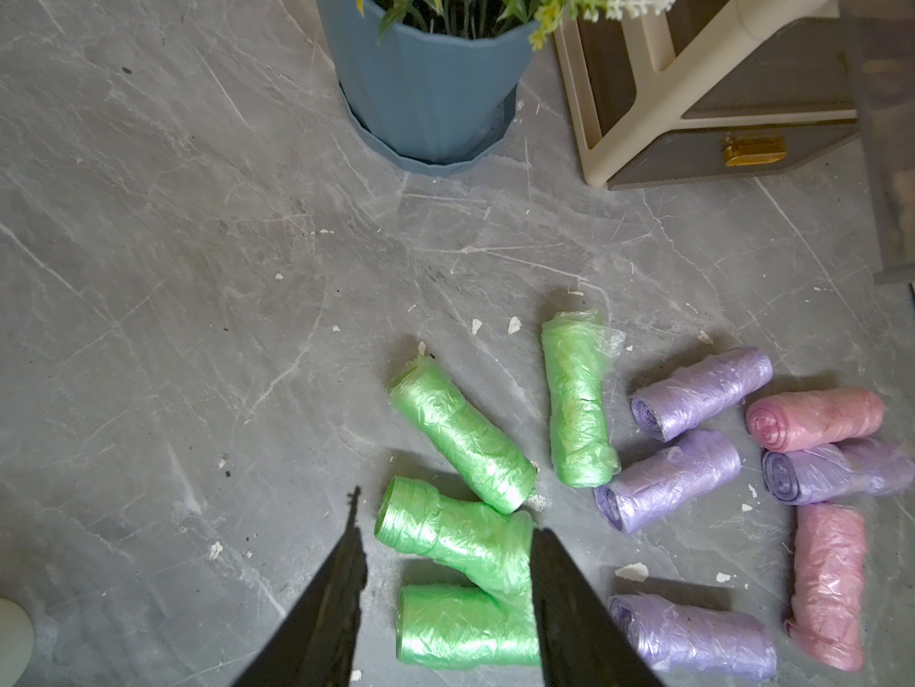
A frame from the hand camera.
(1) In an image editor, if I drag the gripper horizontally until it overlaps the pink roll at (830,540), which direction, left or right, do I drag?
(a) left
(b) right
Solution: (b)
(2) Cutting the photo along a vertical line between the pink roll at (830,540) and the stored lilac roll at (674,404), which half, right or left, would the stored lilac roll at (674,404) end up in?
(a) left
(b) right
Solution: (a)
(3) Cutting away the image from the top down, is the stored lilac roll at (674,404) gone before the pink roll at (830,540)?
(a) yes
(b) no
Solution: (a)
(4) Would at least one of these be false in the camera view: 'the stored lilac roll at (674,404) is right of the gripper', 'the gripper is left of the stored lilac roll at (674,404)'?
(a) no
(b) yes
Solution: (a)
